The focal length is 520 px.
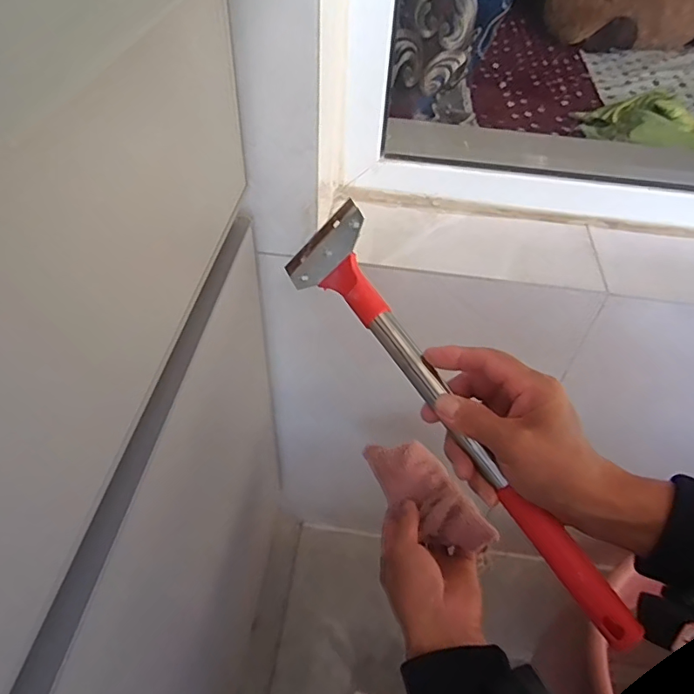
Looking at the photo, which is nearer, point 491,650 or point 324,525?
point 491,650

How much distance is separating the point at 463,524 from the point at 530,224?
301 millimetres

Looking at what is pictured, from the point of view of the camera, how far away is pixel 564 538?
0.359 m

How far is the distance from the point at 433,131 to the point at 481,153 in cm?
6.7

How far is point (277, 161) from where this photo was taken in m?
0.410

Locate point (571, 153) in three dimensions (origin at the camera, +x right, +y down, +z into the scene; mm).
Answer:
(271, -234, 628)

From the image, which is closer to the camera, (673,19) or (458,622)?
(458,622)

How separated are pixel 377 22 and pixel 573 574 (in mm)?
448

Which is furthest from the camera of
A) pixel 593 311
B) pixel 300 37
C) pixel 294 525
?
pixel 294 525

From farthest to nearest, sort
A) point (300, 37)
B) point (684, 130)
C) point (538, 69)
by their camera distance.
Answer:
point (538, 69) > point (684, 130) > point (300, 37)

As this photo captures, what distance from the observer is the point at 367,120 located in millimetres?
487

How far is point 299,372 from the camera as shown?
592 millimetres

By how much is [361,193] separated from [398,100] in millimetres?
254

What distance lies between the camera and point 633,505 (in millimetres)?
334

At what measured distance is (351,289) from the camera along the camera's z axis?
430 mm

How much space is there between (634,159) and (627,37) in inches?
28.01

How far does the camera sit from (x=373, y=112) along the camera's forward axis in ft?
1.581

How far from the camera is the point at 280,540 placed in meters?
0.885

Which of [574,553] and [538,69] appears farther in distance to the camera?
[538,69]

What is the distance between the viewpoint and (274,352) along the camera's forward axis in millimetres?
570

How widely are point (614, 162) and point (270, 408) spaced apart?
0.504 meters

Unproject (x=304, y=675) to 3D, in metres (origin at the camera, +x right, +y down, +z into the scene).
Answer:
(-0.059, 0.457, 0.724)

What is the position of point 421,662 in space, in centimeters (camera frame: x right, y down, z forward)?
(5.8, 24.6, 40.6)
